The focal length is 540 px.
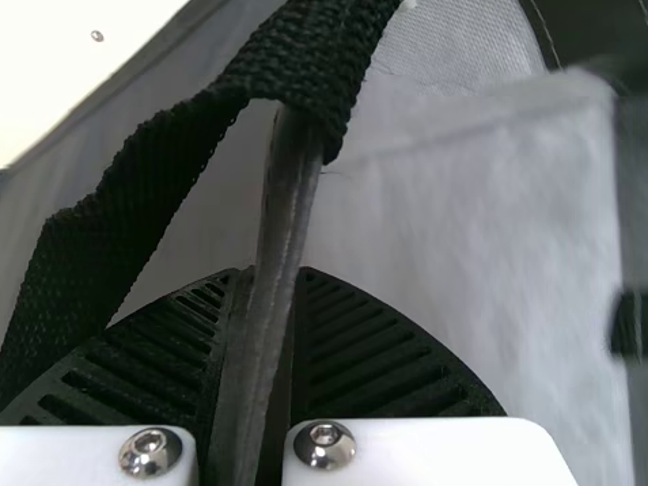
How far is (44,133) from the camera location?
0.543 m

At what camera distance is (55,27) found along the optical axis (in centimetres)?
59.5

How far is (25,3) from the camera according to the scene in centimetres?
57.9

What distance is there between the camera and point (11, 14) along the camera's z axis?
56.4 cm

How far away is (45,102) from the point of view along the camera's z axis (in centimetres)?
55.7

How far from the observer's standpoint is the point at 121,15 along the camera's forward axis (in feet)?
2.176

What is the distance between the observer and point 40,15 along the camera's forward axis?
1.924 ft
